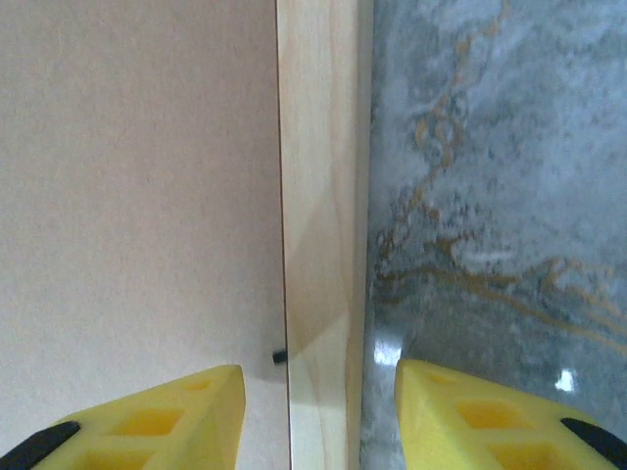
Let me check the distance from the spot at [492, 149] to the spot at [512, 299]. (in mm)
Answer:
33 mm
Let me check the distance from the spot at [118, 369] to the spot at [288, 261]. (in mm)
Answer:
95 mm
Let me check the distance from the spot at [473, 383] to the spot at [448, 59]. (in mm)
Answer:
65 mm
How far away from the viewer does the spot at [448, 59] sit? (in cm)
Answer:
8 cm
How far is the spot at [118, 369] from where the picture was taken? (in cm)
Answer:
13 cm
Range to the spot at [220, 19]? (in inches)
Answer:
3 in
